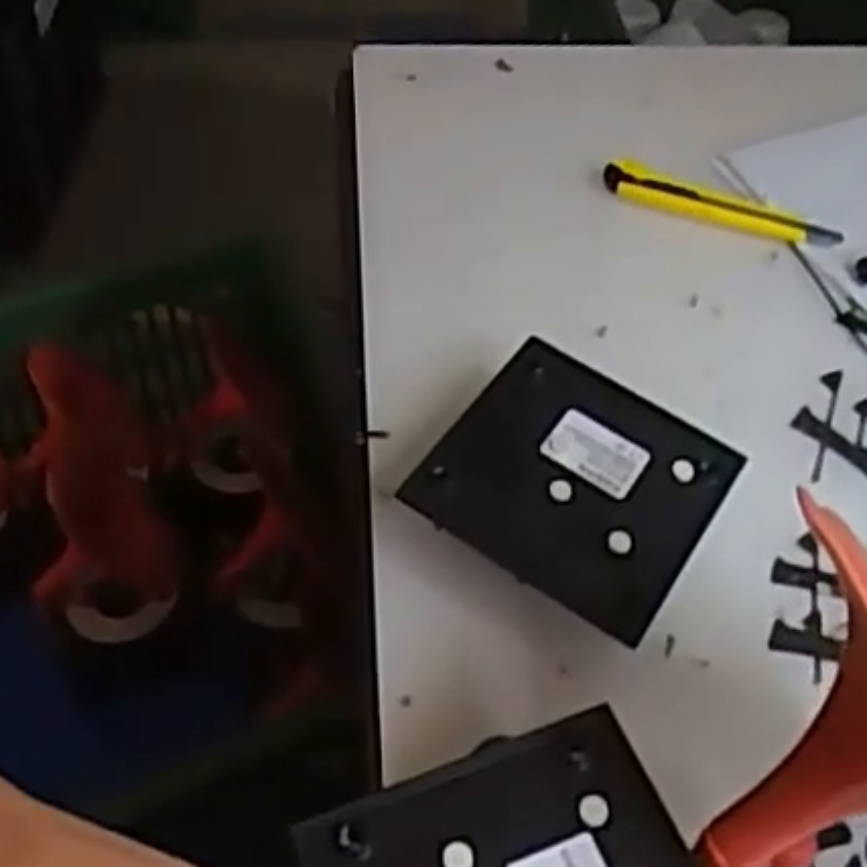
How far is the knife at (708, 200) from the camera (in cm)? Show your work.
Edges: (601, 170), (840, 244)
Real span across the line of sight: about 13.7 cm
Span in the image = sqrt((840 - 601)^2 + (244 - 170)^2) = 250 px
Focal length: about 1220 px
Depth = focal length * real span / span in the image = 1220 * 13.7 / 250 = 66.9 cm
